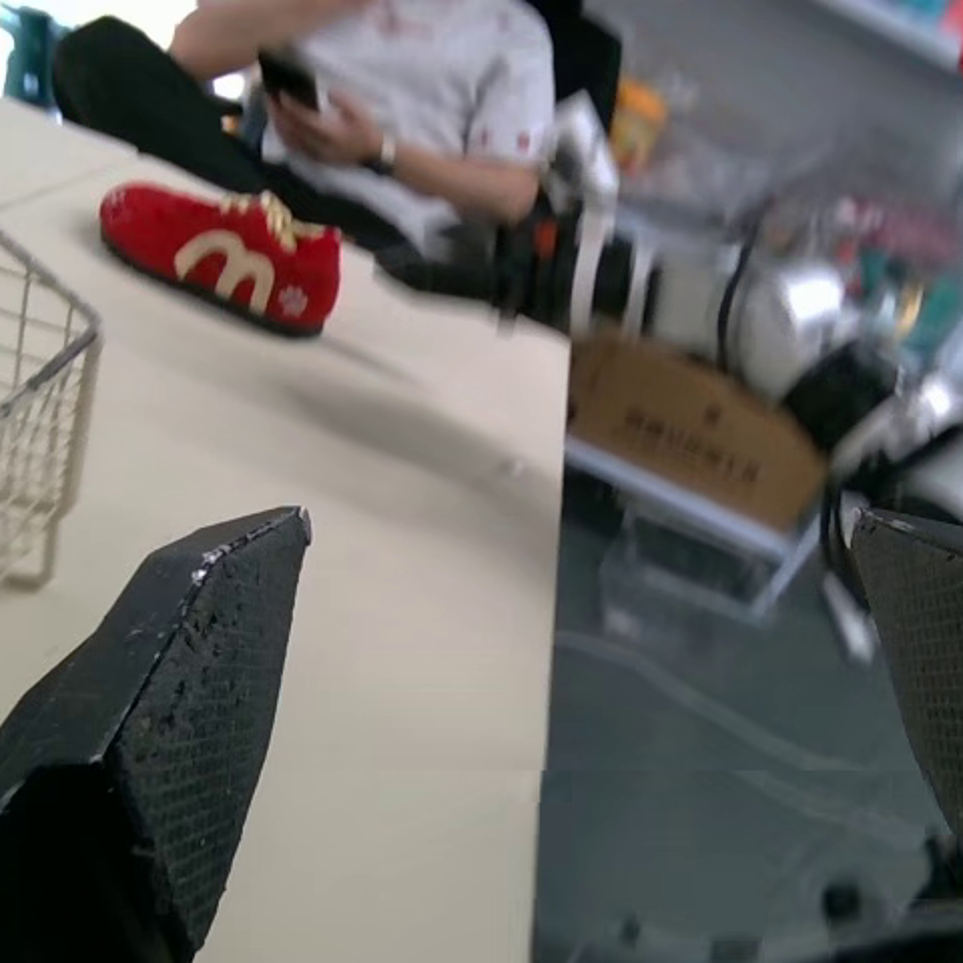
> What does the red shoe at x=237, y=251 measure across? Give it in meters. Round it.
0.07 m
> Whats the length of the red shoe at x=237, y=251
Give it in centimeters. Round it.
15 cm
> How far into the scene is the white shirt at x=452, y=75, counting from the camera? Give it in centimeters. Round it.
120 cm
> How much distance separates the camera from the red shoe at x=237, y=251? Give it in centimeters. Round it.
47 cm
